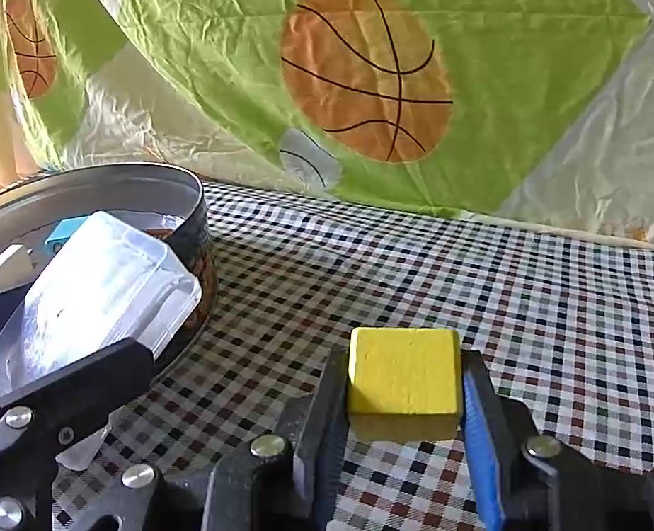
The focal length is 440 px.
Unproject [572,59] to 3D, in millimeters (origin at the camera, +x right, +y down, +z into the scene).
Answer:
(184, -160, 269)

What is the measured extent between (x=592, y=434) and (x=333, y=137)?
0.325 meters

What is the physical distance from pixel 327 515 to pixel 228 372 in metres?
0.173

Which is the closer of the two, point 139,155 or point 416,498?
point 416,498

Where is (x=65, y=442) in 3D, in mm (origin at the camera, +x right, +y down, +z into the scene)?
(-67, 43, 88)

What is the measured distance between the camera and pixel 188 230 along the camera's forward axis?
24.8 centimetres

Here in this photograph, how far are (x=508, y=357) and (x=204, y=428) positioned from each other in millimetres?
173

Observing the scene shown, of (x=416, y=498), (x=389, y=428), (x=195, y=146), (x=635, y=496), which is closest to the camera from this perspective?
(x=635, y=496)

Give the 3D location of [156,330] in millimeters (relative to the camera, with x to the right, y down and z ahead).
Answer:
(-53, 20, 126)

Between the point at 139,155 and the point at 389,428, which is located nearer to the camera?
the point at 389,428

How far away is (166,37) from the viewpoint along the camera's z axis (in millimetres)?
398

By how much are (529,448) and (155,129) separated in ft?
1.689

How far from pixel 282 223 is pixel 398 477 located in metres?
0.268

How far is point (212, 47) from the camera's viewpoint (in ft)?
1.251

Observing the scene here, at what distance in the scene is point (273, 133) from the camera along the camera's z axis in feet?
1.391

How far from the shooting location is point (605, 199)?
1.053ft

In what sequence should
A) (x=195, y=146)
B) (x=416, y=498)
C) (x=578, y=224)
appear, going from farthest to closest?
1. (x=195, y=146)
2. (x=578, y=224)
3. (x=416, y=498)

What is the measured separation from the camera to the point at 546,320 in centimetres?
26.0

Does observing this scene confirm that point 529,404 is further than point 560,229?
No

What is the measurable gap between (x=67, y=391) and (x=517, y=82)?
34.4 centimetres

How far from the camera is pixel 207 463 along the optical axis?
183mm

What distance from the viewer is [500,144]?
13.12 inches

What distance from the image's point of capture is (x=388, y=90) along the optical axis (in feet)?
1.122
